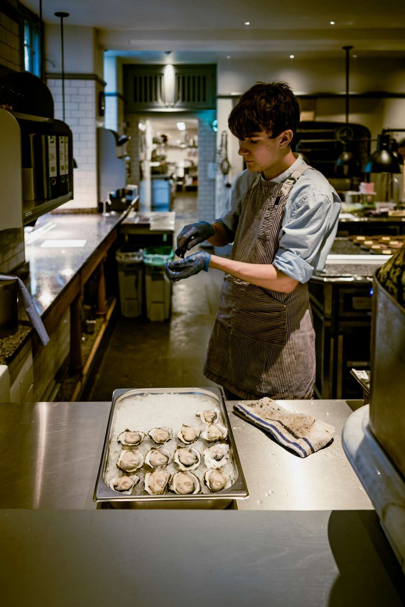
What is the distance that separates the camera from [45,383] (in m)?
3.67

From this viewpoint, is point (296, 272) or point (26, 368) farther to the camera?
point (26, 368)

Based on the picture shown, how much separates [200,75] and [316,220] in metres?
8.86

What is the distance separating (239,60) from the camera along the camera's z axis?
9469mm

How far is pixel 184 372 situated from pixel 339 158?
13.8ft

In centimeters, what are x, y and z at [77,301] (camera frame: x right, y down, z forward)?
(-92, -1, 409)

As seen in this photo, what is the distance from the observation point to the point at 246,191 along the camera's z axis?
242 cm

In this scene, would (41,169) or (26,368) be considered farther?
(41,169)

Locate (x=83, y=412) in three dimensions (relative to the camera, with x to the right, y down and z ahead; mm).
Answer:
(-360, 328, 1679)

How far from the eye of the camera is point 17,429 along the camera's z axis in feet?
5.08

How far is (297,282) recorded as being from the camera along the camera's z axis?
6.73 feet

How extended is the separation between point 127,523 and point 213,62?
9988 mm

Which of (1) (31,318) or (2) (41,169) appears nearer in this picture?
(1) (31,318)

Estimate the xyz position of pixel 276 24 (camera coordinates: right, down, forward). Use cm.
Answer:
(90, -341, 680)

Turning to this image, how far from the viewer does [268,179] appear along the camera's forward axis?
2.20 metres

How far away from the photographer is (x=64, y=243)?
4.80 m

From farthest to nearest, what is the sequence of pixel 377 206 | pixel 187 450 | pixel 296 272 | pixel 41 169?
pixel 377 206 > pixel 41 169 > pixel 296 272 > pixel 187 450

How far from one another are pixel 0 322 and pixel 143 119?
32.2 ft

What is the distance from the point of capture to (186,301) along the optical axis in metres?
7.30

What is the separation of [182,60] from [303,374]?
8625 mm

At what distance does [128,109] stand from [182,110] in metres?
0.98

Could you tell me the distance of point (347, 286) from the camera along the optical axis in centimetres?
364

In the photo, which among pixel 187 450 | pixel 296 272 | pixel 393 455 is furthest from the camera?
pixel 296 272
